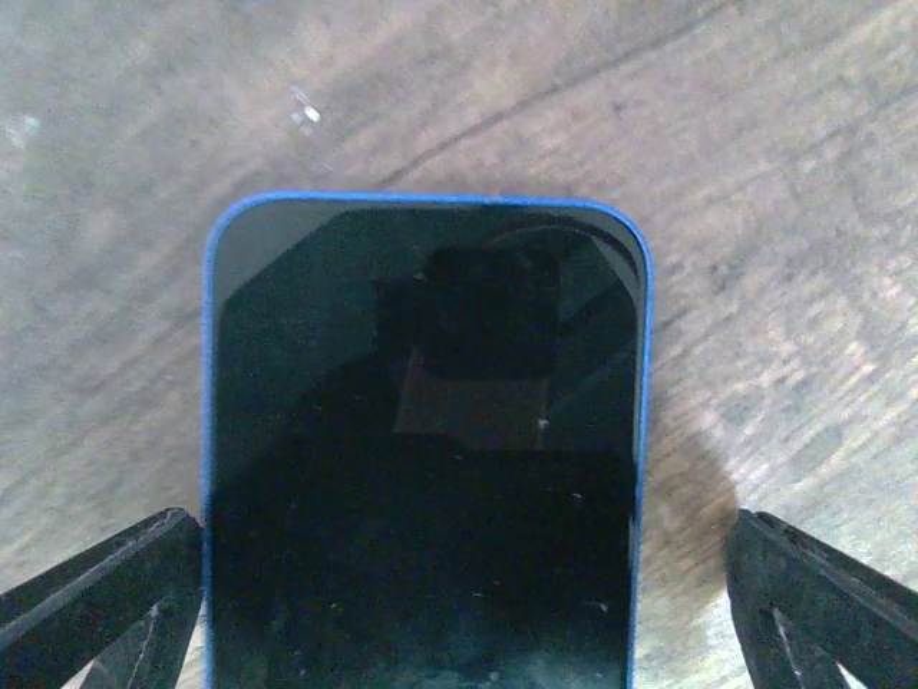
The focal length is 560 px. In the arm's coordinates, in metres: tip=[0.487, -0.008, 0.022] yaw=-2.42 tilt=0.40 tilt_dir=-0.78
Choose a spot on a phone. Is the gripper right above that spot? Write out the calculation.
Phone: pixel (425, 362)
Spot straight below the gripper: (465, 546)
Gap right in the image ≈ -0.007 m
Gap up in the image ≈ 0.031 m
Image right, in the arm's axes = (cos(yaw), sin(yaw)) = (cos(-2.42), sin(-2.42)) = (-0.751, -0.661)
Image up, in the arm's axes = (-sin(yaw), cos(yaw)) = (0.661, -0.751)
Move = gap right · image right + gap up · image up = -0.007 · (-0.751, -0.661) + 0.031 · (0.661, -0.751) = (0.026, -0.019) m
New position = tip + move = (0.487, -0.008) + (0.026, -0.019) = (0.513, -0.027) m
Length of the move = √(0.026² + (-0.019)²) = 0.032 m
Lined up (within 0.02 m)? 0.032 ≥ 0.02, so no
